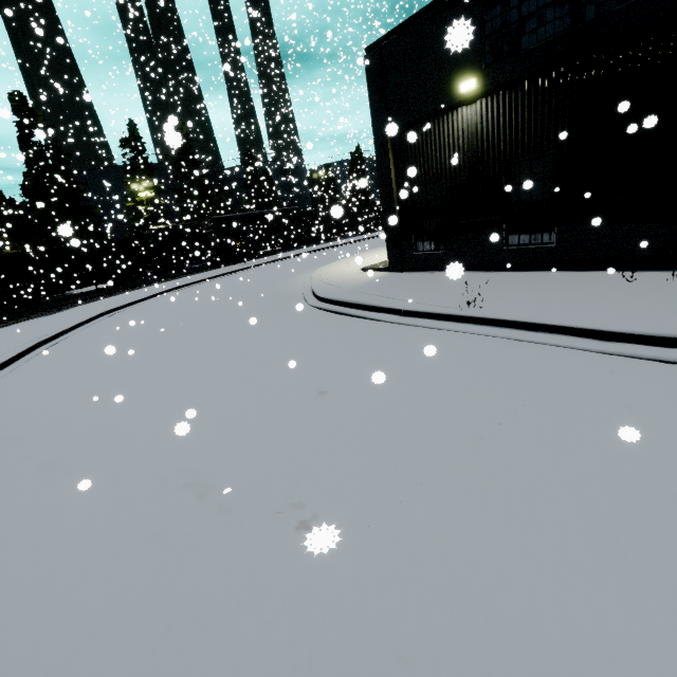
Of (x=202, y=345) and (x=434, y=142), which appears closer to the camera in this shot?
(x=202, y=345)

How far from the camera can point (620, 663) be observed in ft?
6.44

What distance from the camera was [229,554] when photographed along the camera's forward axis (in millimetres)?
3082

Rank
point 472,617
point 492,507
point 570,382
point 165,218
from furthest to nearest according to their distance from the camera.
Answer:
point 165,218 → point 570,382 → point 492,507 → point 472,617

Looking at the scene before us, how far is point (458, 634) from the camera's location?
87.7 inches

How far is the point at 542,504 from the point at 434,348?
2.09 m

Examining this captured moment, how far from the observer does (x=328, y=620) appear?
2.43 meters

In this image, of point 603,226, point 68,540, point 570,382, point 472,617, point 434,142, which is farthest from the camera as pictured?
point 434,142

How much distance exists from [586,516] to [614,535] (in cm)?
22

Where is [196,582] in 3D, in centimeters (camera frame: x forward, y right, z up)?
(288, -121, -208)

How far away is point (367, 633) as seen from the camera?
7.63 feet

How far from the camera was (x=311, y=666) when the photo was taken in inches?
86.3

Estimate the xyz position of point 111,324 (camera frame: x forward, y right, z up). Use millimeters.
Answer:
(15633, -10479, 660)

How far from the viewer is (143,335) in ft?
39.9

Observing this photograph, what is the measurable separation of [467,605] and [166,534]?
2.85 metres

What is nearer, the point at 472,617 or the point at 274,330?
the point at 472,617

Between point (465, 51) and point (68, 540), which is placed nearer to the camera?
point (68, 540)

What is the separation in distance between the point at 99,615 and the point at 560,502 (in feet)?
13.1

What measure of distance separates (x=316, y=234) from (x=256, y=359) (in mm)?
38465

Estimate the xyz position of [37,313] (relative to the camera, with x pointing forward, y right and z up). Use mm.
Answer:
(22750, -20226, 1671)

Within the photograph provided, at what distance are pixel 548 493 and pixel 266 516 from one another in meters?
2.72

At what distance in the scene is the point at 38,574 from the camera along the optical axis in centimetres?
322

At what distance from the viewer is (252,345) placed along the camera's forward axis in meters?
8.91
